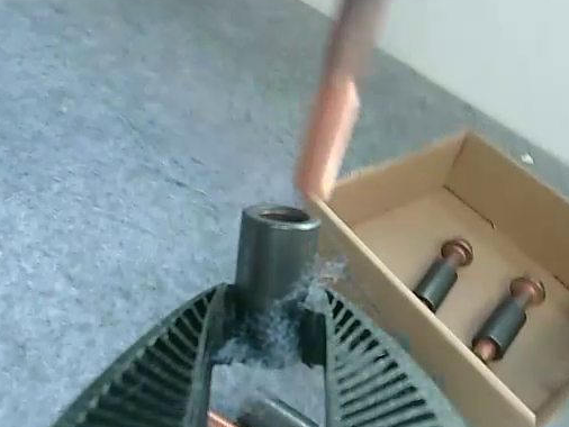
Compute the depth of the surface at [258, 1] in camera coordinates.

57.5 cm

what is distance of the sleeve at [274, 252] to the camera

10.7 cm

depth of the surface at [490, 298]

31.7 cm

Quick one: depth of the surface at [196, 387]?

9.1 cm

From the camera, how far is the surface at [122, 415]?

8.3 cm

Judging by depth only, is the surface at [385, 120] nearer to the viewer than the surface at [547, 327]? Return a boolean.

false

